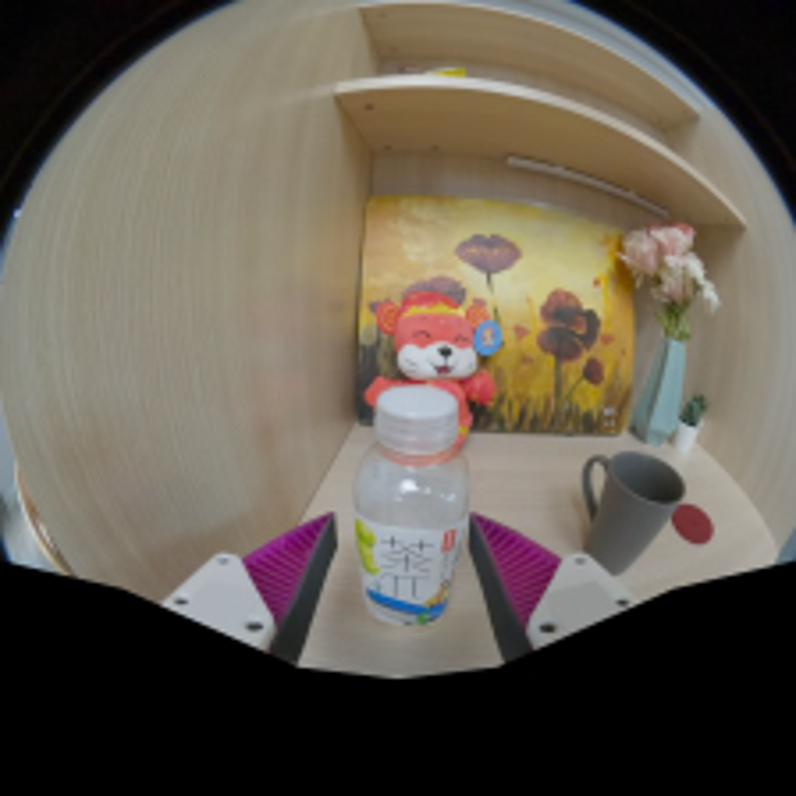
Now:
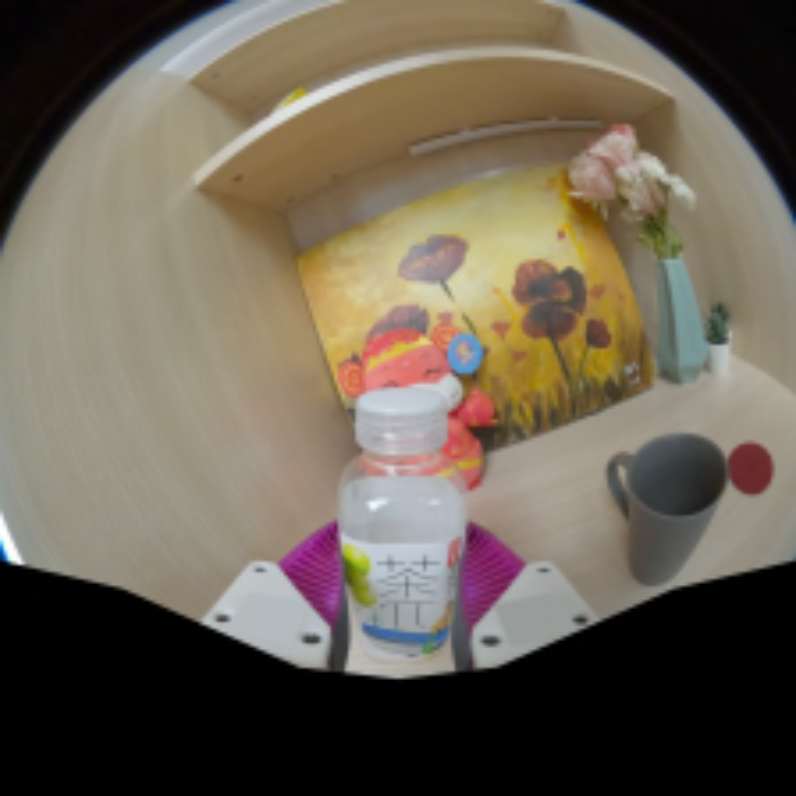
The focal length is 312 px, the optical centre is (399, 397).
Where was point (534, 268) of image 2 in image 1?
[565, 297]
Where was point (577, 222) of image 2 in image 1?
[613, 278]
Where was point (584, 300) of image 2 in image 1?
[594, 340]
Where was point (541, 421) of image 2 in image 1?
[523, 421]
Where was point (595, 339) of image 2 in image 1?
[590, 374]
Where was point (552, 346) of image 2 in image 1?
[554, 364]
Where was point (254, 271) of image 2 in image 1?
[342, 189]
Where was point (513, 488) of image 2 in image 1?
[488, 466]
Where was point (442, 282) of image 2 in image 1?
[488, 274]
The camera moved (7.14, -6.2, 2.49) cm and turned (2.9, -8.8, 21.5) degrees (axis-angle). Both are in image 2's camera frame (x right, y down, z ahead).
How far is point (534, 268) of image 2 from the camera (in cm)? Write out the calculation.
In image 1: (565, 297)
Lens distortion: too large to triangulate
Depth by eye ≈ 39.3 cm
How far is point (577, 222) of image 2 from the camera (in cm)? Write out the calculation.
In image 1: (613, 278)
Lens distortion: too large to triangulate
Depth by eye ≈ 36.5 cm
